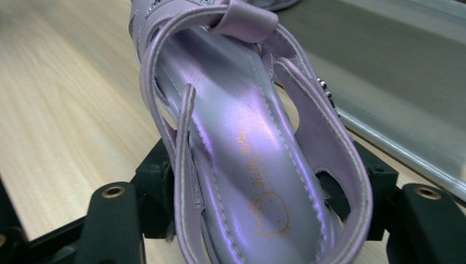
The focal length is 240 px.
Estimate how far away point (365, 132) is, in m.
0.19
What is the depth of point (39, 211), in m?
0.16
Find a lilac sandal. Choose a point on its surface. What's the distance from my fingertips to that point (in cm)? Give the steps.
Where the fingertips would meet: at (251, 145), depth ≈ 11.2 cm
Lilac sandal: at (215, 46), depth ≈ 9.7 cm
Forward = object depth - fingertip depth = 9.7 - 11.2 = -1.5 cm
Right of the fingertips ≈ -1.6 cm
Down from the fingertips ≈ -4.1 cm
Distance = √(forward² + right² + down²) = √((-1.5)² + (-1.6)² + (-4.1)²) = 4.6 cm
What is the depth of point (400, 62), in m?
0.24
